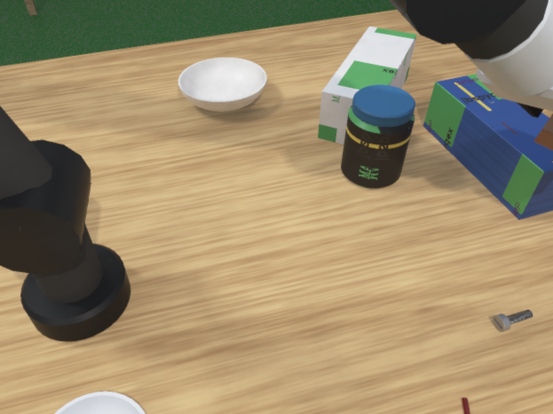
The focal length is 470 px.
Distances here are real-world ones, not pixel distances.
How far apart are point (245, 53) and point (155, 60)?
0.157 metres

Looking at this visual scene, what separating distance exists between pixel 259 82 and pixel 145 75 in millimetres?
201

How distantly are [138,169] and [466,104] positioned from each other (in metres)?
0.412

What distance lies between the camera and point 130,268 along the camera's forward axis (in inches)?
19.11

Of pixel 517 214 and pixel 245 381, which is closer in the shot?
pixel 245 381

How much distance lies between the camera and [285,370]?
0.410 metres

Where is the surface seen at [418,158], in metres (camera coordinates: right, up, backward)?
(0.182, 0.063, -0.623)

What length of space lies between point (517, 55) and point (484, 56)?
1.9 cm

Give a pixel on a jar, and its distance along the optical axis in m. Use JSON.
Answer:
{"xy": [377, 136], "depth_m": 0.520}

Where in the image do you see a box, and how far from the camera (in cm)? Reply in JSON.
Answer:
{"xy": [503, 148], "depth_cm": 54.0}

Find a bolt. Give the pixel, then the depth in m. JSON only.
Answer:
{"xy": [508, 320], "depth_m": 0.434}

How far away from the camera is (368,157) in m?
0.542

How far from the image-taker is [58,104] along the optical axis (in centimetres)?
71.0

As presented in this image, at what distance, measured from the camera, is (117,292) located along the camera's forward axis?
1.395 feet

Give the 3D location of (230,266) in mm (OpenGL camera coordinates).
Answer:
(-48, -62, -490)

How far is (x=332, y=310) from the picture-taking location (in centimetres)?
45.4

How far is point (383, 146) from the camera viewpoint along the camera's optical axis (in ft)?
1.734

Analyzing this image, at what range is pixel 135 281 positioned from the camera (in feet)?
1.553
